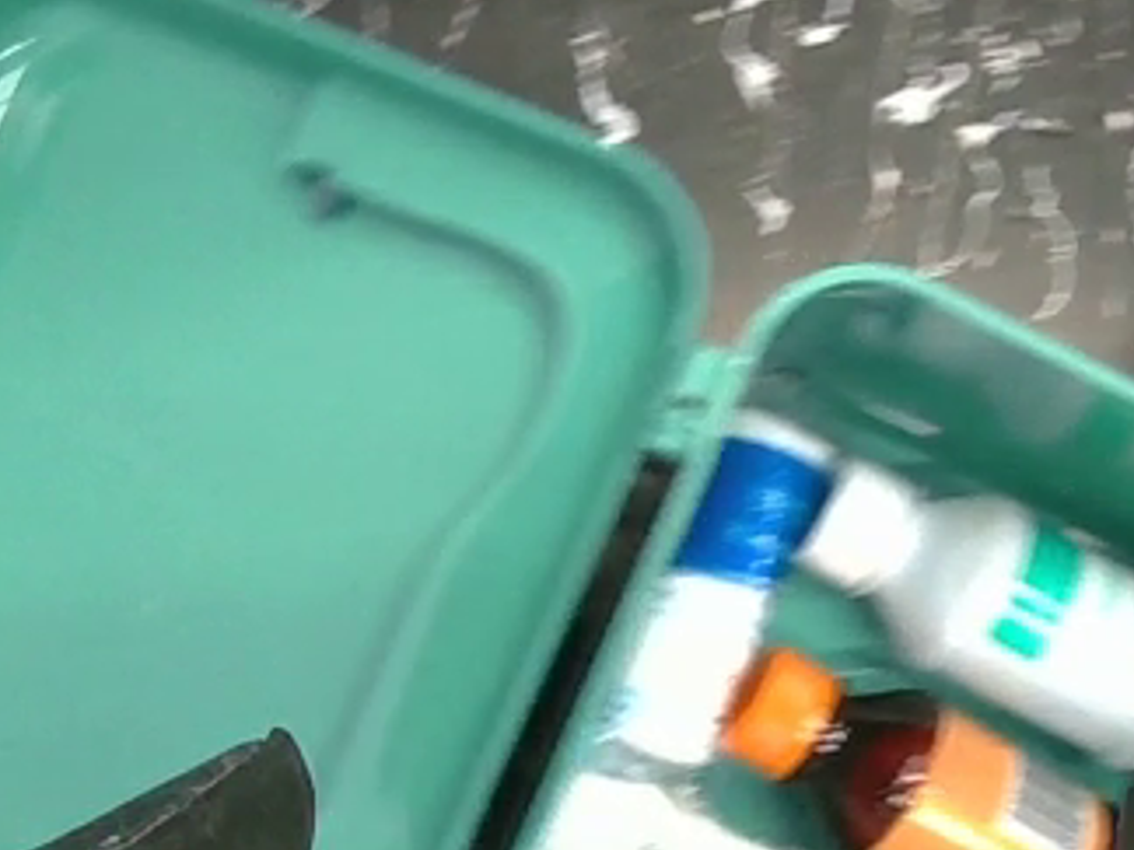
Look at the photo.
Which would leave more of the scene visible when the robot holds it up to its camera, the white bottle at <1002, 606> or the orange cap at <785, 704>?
the orange cap
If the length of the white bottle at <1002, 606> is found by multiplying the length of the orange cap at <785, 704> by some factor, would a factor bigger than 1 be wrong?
no
